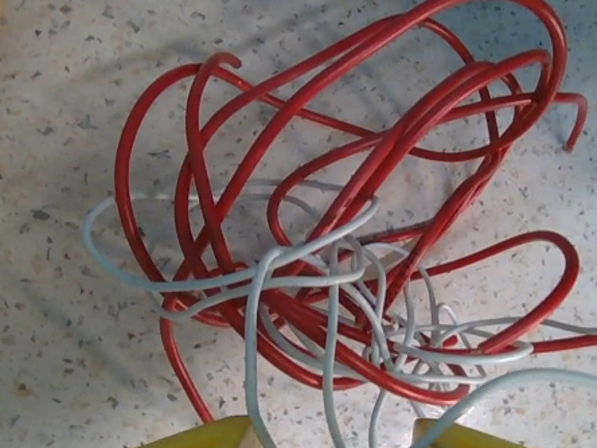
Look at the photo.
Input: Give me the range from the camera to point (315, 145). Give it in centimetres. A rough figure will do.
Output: About 19 centimetres
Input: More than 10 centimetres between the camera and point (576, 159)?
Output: Yep
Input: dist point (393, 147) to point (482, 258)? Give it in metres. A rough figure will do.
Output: About 0.09 metres
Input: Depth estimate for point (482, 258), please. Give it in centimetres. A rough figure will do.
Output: About 19 centimetres
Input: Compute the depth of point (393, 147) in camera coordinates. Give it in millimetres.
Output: About 116 millimetres
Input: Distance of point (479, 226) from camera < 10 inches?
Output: Yep
